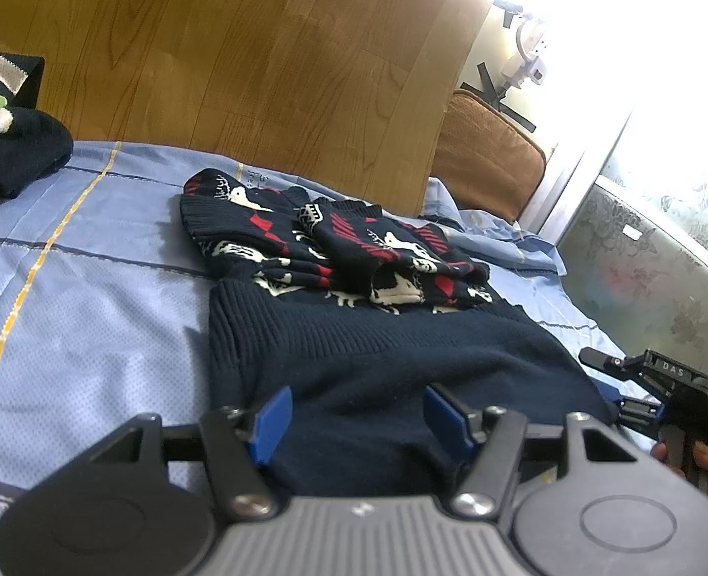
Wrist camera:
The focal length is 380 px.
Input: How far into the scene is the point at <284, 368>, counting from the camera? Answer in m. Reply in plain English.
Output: Depth: 0.180 m.
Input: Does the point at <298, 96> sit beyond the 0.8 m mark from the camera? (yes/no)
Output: No.
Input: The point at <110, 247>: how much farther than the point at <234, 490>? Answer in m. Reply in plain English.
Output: About 0.160 m.
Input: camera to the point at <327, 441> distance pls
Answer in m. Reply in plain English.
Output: Its depth is about 0.151 m.
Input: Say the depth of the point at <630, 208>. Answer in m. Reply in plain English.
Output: The point at <630, 208> sits about 0.611 m away.
